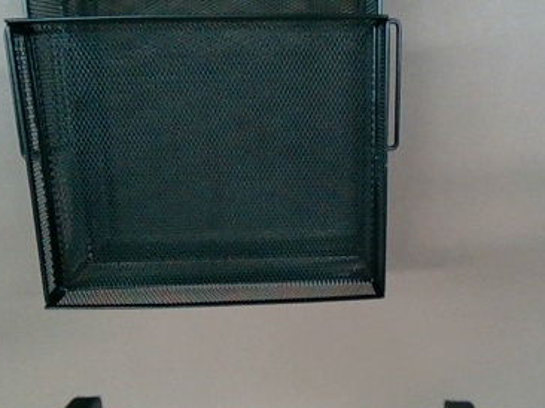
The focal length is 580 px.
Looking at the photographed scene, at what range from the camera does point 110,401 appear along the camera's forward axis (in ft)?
2.00

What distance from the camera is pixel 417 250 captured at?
565 mm

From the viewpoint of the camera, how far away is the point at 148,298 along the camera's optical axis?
0.43m

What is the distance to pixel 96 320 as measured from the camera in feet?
1.93

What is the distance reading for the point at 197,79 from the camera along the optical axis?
50.3 centimetres

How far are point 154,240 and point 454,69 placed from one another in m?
0.32

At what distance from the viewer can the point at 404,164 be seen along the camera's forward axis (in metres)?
0.55

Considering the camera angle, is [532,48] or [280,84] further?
[532,48]

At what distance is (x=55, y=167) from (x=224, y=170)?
14.8 centimetres

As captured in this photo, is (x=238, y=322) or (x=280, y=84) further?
(x=238, y=322)

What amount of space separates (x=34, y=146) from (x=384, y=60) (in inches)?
9.97

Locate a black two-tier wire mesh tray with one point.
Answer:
(210, 143)

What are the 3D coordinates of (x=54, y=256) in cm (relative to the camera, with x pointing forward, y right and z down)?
(43.1, -15.8, 3.8)

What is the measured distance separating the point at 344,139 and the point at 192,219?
0.16 m

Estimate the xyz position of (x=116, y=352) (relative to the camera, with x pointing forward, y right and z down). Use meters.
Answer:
(0.596, -0.157, 0.150)

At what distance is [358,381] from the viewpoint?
60.0 centimetres

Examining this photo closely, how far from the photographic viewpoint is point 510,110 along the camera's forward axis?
0.53m

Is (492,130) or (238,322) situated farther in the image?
(238,322)
